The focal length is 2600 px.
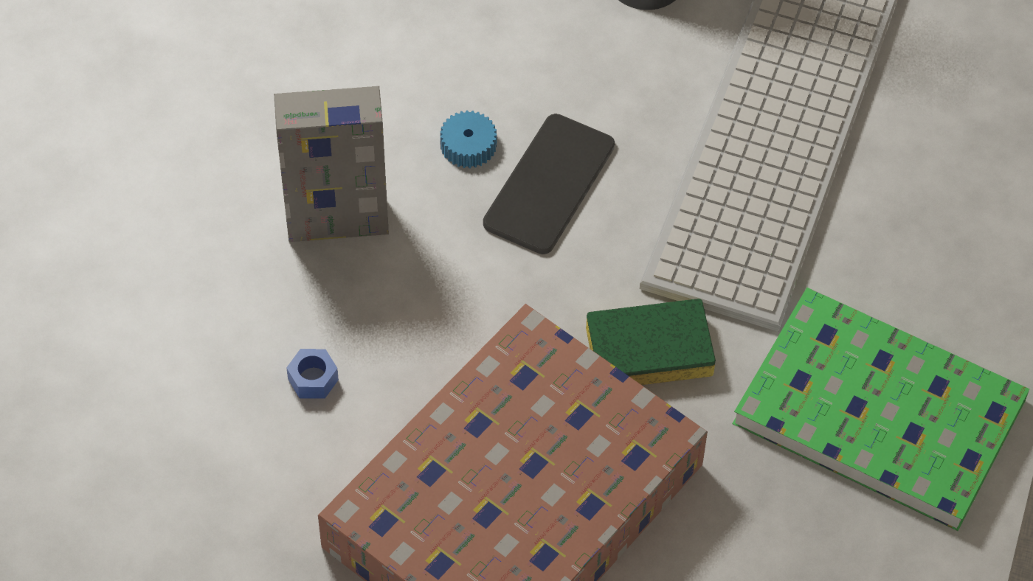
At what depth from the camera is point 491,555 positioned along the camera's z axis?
212.3 centimetres

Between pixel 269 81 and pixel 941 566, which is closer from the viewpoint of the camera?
pixel 941 566

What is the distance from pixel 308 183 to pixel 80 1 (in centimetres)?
37.2

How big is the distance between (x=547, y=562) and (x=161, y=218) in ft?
1.692

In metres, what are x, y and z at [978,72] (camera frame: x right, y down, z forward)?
(0.438, -0.207, 2.470)

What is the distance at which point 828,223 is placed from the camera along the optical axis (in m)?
2.375

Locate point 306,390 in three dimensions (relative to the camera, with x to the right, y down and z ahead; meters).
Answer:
(-0.182, 0.087, 2.257)

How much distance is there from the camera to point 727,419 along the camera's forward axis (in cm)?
226.3

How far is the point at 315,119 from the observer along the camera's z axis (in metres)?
2.217

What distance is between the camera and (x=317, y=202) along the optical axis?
2308 millimetres

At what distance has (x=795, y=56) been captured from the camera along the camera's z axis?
8.058ft

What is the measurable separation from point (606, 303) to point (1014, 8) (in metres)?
0.524

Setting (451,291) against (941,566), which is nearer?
(941,566)

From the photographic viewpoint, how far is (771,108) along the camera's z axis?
7.950ft

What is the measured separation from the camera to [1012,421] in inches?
88.19

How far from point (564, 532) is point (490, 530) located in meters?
0.061
